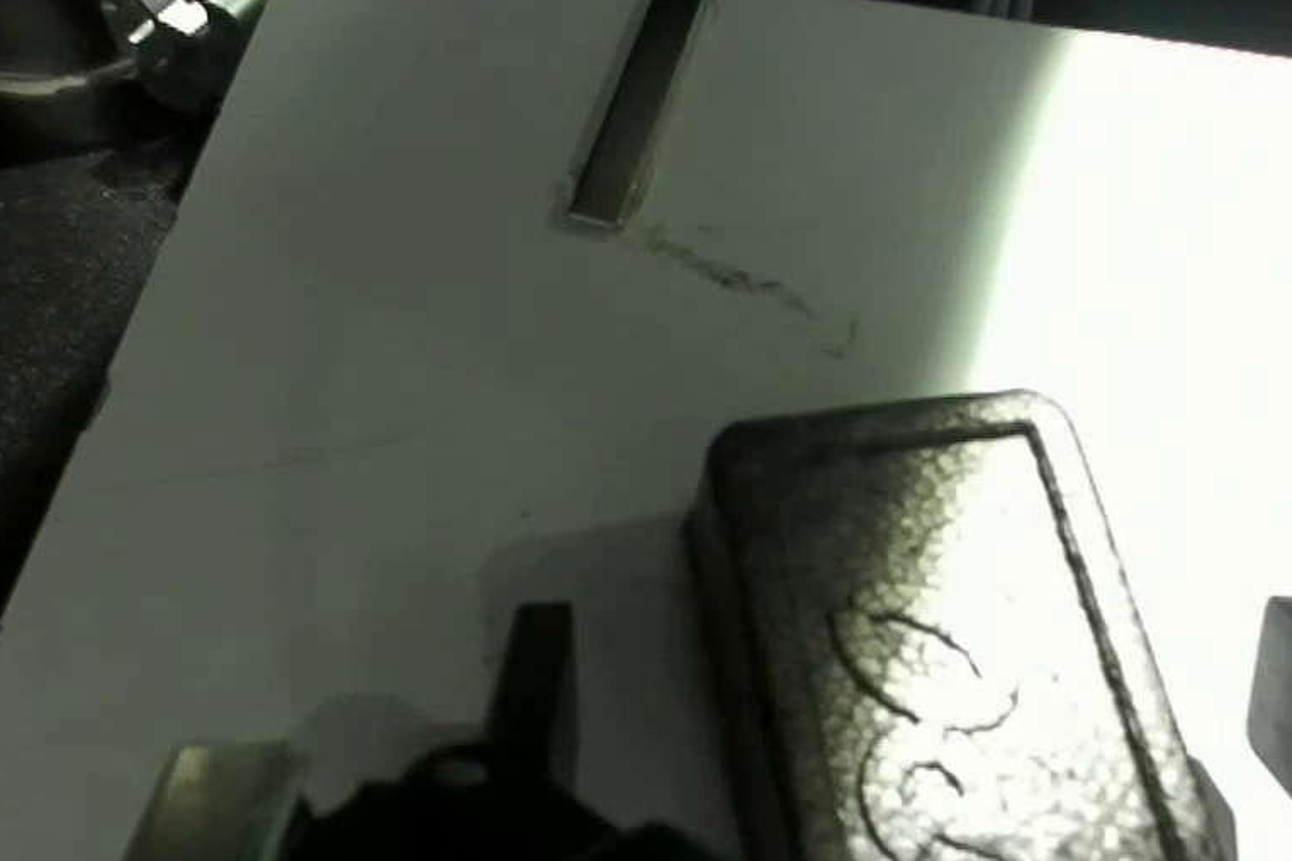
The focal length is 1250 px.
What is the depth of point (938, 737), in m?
0.144
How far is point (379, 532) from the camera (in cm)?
18.9
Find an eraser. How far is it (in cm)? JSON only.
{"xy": [936, 619], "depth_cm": 15.2}
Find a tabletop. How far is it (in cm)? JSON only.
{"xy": [376, 345], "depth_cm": 20.6}
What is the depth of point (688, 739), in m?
0.173
